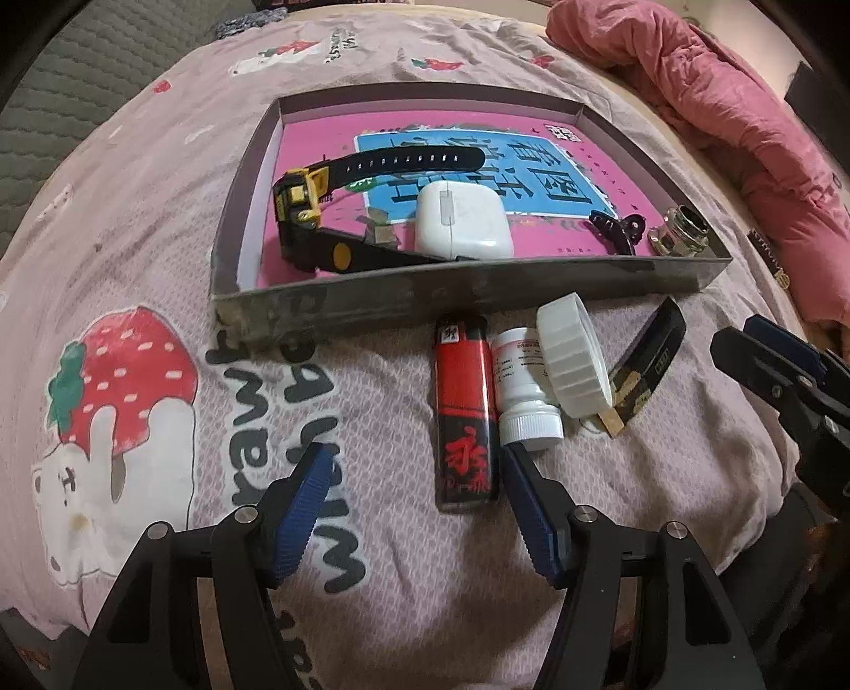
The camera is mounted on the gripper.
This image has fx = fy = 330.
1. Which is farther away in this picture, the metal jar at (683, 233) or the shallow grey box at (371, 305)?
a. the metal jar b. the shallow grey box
a
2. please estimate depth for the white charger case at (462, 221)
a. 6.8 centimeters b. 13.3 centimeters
b
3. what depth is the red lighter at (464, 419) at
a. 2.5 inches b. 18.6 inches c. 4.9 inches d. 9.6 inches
c
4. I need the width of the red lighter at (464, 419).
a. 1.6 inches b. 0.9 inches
b
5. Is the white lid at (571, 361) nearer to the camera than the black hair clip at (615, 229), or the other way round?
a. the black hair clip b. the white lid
b
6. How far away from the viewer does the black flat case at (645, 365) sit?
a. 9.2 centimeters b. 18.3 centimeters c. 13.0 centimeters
c
